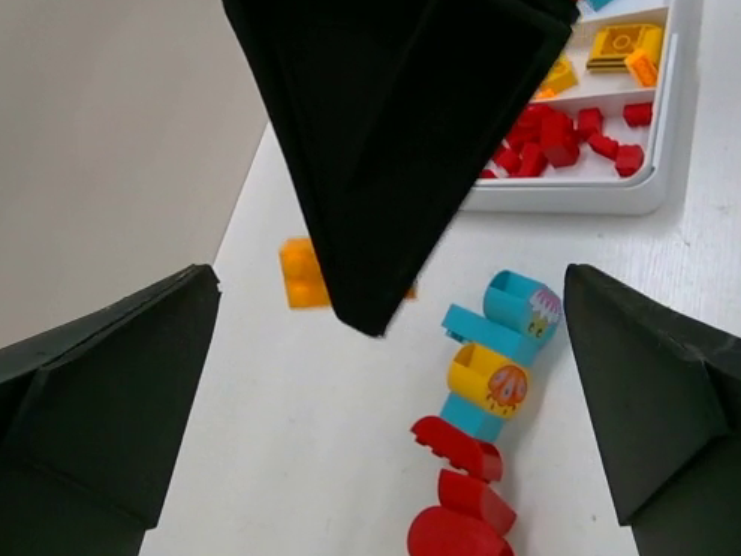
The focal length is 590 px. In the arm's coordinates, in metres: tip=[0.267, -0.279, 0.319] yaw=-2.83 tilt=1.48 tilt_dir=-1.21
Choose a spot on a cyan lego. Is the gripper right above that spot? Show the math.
Cyan lego: at (458, 411)
Where the gripper would land: (385, 277)
Error right in the image ≈ -0.117 m (measured in the arm's xy plane; from this camera angle, the point appears right of the landing spot)
Error up in the image ≈ 0.038 m (measured in the arm's xy plane; from this camera angle, the point appears below the landing spot)
Image right, in the arm's axes = (cos(yaw), sin(yaw)) = (cos(-2.83), sin(-2.83)) = (-0.952, -0.307)
Image up, in the arm's axes = (-sin(yaw), cos(yaw)) = (0.307, -0.952)
Move = error right × image right + error up × image up = -0.117 × (-0.952, -0.307) + 0.038 × (0.307, -0.952) = (0.123, 0.000) m
New position = tip + move = (0.267, -0.279) + (0.123, 0.000) = (0.390, -0.279) m
Distance to move = √(0.123² + 0.000²) = 0.123 m
Lined up (within 0.02 m)? 0.123 ≥ 0.02, so no
